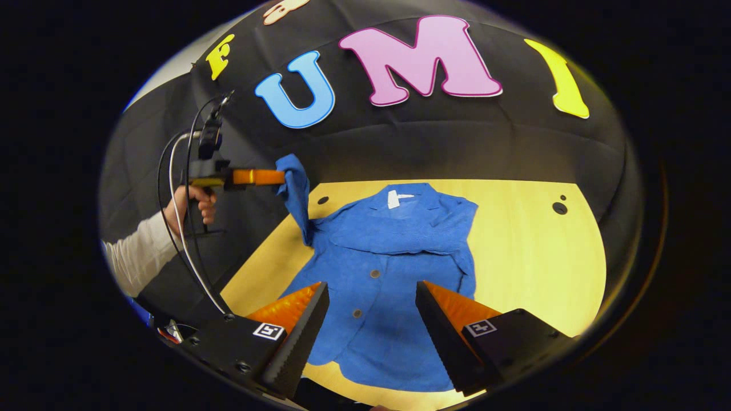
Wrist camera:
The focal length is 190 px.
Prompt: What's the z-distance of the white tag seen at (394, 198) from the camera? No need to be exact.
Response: 59 cm

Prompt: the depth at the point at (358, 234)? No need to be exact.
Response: 50 cm

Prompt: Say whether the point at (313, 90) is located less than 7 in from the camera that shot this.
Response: no

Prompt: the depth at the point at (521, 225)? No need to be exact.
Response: 33 cm

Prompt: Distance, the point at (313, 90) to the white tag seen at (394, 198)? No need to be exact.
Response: 49 cm

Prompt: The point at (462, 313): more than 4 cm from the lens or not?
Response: yes

